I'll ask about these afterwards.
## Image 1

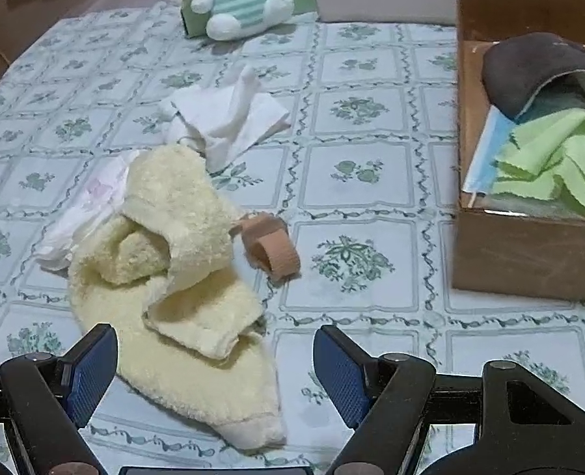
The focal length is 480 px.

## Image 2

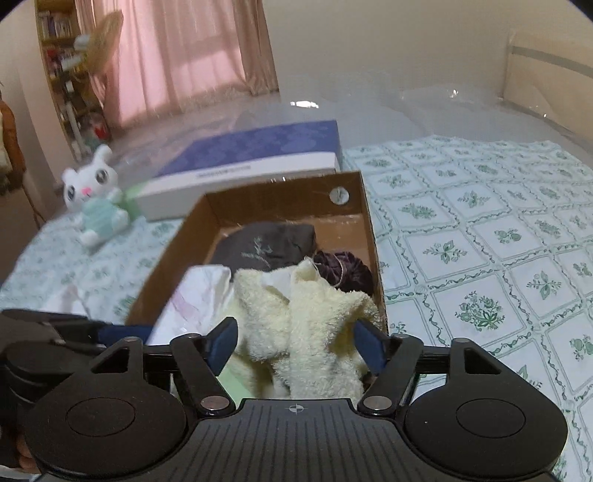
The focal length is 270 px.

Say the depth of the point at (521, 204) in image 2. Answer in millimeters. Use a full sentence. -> The point at (521, 204) in image 2 is at a depth of 323 mm.
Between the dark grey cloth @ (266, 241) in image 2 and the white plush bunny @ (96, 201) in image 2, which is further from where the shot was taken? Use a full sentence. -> Checking the white plush bunny @ (96, 201) in image 2 against the dark grey cloth @ (266, 241) in image 2, the farther from the camera turns out to be the white plush bunny.
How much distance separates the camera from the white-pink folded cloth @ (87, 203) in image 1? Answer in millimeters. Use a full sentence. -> The camera's distance to the white-pink folded cloth @ (87, 203) in image 1 comes out to 360 mm.
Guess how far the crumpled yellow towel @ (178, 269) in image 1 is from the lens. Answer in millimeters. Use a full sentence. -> The estimated depth of the crumpled yellow towel @ (178, 269) in image 1 from the camera is 249 mm.
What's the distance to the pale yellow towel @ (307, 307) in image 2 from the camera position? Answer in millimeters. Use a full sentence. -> The camera sees the pale yellow towel @ (307, 307) in image 2 at a depth of 166 mm.
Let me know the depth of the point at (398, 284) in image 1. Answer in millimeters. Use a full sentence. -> The distance from the camera to the point at (398, 284) in image 1 is 293 mm.
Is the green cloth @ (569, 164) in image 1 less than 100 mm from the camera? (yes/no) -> no
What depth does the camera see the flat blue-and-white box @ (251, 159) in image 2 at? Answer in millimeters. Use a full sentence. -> Measured from the camera, the flat blue-and-white box @ (251, 159) in image 2 is 439 mm away.
